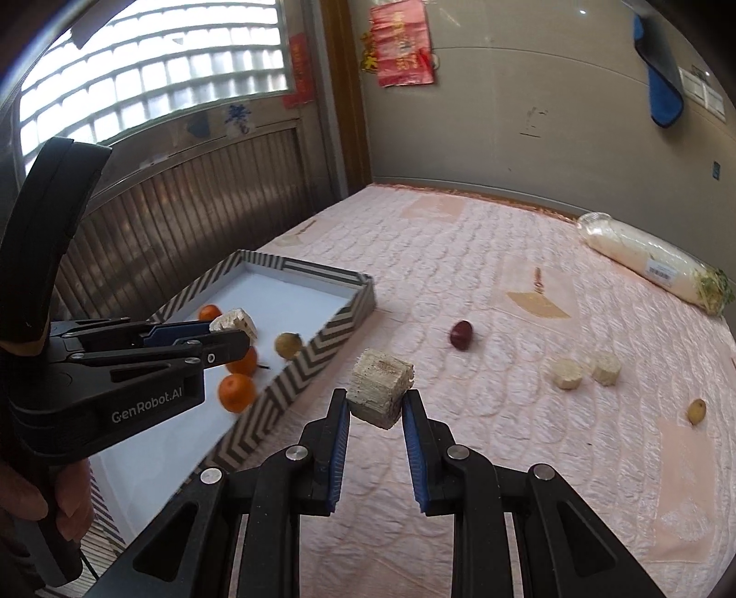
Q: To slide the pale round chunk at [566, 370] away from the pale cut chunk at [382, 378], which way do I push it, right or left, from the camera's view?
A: right
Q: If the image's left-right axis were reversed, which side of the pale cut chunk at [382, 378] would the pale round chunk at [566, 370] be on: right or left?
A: left
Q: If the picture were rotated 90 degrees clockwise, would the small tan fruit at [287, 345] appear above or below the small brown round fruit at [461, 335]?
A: above
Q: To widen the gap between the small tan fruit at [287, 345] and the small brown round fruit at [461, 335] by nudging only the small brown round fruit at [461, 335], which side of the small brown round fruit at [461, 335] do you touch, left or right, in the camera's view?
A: left
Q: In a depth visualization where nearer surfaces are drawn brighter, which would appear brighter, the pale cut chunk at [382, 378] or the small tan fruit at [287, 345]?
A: the pale cut chunk
